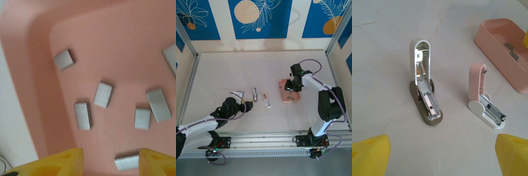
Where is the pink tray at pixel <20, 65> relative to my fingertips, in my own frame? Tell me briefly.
The fingertips need to go 2.5 in to the left, 1.7 in up and 1.5 in forward.

